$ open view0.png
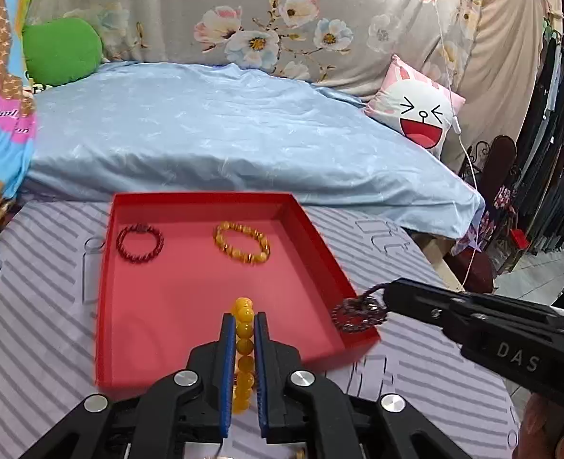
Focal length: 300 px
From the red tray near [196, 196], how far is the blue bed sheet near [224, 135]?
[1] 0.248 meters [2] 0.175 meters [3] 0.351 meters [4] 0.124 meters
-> [1]
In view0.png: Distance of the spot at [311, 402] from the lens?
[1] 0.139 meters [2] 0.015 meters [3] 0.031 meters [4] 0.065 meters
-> [4]
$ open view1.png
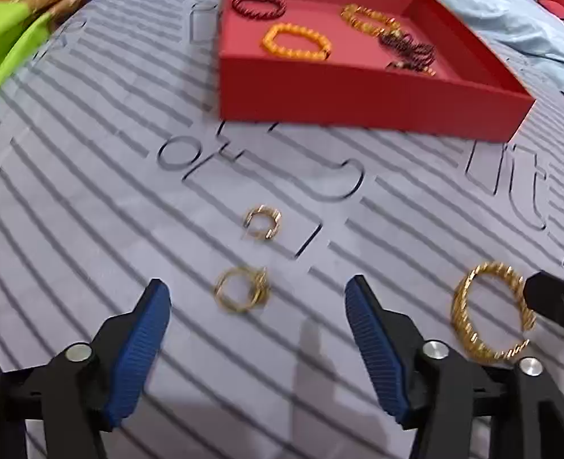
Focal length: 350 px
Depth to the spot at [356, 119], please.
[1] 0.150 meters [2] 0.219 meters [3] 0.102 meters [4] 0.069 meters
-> [2]
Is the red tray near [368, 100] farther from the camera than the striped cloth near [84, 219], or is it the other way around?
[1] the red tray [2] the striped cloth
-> [1]
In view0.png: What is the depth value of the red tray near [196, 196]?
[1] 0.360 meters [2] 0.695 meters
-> [1]
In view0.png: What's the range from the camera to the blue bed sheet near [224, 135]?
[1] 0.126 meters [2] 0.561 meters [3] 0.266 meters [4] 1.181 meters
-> [2]
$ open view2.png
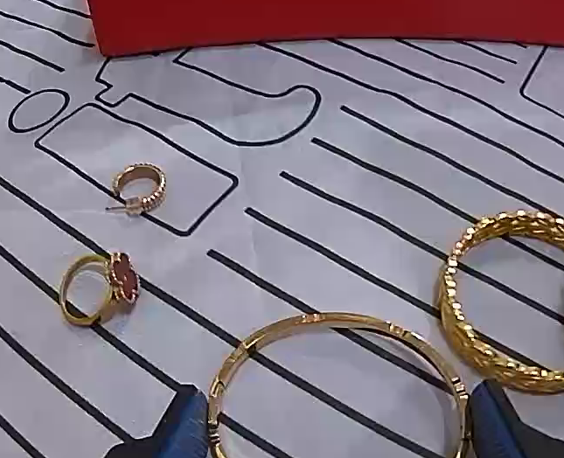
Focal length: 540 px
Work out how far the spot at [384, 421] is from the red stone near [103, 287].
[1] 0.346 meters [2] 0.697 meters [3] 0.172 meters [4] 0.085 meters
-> [4]
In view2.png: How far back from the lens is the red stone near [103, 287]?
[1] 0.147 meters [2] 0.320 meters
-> [1]
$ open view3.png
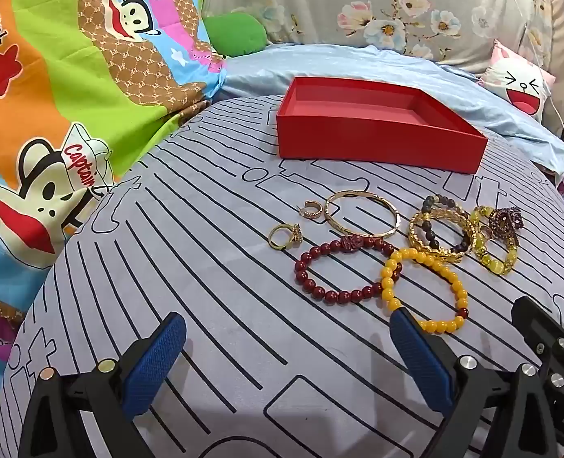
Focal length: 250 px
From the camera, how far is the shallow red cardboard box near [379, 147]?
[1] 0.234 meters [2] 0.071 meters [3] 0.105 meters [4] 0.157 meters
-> [1]
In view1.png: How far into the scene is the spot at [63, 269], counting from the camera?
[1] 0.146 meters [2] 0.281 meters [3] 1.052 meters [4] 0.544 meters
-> [1]
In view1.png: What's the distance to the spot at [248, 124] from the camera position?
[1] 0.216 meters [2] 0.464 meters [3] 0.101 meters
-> [1]
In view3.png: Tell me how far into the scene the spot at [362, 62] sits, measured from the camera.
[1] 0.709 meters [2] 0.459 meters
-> [1]
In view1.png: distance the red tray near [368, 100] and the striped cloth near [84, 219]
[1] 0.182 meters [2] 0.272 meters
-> [1]
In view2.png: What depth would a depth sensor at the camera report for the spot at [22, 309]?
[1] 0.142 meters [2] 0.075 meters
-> [1]
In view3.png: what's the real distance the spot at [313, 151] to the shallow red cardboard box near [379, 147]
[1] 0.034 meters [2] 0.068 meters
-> [2]
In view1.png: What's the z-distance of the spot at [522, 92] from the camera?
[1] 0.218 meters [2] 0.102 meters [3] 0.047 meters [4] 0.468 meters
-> [1]
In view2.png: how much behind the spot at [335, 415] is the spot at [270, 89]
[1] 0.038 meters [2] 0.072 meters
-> [2]
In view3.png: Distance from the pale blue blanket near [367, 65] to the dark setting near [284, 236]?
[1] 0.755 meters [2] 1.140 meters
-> [1]
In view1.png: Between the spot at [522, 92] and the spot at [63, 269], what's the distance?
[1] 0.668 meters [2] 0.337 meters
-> [2]
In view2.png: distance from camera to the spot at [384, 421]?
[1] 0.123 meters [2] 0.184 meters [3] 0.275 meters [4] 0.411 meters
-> [1]
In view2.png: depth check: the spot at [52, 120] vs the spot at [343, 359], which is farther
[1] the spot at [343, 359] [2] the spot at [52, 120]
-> [2]
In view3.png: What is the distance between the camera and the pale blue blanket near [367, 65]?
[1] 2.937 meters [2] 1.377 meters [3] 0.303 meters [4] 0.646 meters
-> [4]
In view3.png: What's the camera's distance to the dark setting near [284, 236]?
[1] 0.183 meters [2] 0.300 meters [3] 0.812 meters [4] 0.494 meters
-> [1]
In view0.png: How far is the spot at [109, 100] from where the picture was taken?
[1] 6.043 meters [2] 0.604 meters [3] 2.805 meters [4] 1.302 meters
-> [2]
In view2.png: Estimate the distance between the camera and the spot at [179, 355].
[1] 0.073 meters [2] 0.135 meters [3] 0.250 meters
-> [2]
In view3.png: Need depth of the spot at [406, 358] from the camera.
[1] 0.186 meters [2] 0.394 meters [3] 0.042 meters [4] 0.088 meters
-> [4]
